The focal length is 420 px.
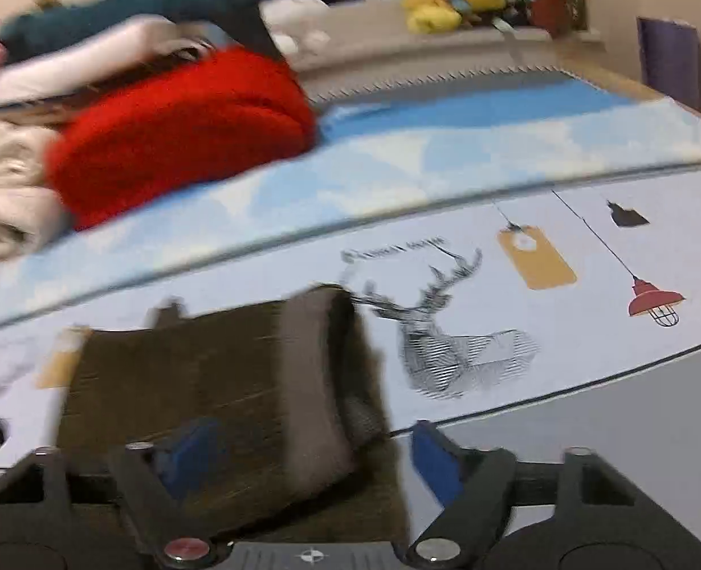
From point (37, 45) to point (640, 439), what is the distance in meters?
1.309

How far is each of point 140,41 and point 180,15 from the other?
147 millimetres

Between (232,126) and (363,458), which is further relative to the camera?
(232,126)

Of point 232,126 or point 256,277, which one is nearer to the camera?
point 256,277

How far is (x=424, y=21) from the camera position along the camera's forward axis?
42.09 inches

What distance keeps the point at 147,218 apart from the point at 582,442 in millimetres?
794

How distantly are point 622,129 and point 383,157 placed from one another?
48.0 centimetres

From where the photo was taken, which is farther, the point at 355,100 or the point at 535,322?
the point at 355,100

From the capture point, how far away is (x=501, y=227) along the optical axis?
0.508m

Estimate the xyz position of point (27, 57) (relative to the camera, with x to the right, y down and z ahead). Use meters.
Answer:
(-0.786, -0.607, 0.721)

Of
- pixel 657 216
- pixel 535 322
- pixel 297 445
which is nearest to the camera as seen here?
pixel 297 445

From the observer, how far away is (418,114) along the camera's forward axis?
2.944ft

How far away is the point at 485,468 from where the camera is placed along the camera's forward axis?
8.1 cm

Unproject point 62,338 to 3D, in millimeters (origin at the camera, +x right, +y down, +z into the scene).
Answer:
(-423, 70, 519)

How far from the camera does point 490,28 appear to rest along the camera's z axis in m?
1.108

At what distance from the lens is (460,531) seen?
0.196 feet

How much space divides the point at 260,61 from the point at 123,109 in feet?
1.019

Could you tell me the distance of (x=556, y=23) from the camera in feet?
3.354

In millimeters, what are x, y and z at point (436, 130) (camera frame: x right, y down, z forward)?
(173, -306, 791)

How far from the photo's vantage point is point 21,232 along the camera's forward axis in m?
0.777

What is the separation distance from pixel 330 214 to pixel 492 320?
0.999ft

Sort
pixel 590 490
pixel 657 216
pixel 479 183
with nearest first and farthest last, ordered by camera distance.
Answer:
pixel 590 490, pixel 657 216, pixel 479 183

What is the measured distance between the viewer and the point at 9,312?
617mm
